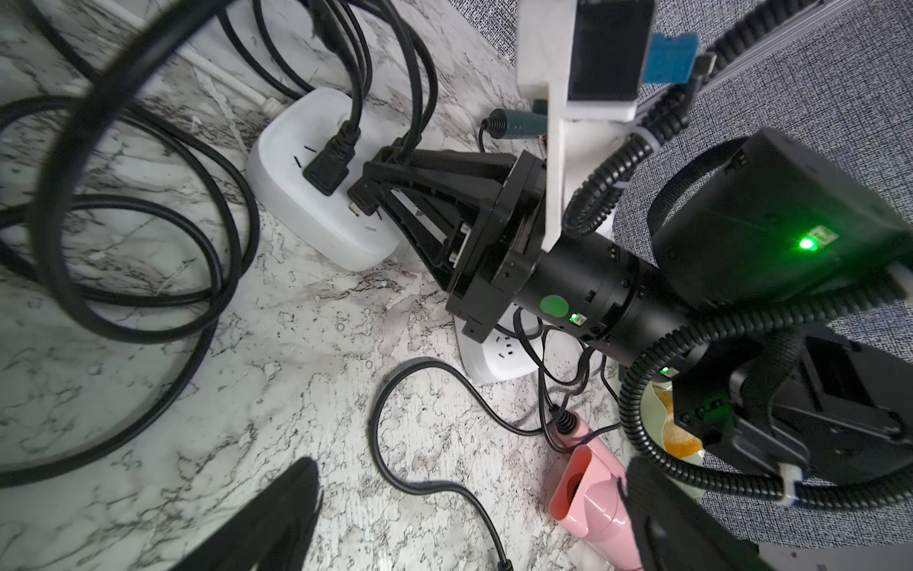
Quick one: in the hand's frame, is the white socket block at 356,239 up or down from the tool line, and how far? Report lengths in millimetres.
up 27 mm
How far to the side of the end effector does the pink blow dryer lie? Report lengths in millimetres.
right 108 mm
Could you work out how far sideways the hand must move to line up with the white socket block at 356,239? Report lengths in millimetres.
left 66 mm
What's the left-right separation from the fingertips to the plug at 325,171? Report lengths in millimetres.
left 80 mm
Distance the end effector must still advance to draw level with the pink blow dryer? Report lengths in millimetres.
115 mm
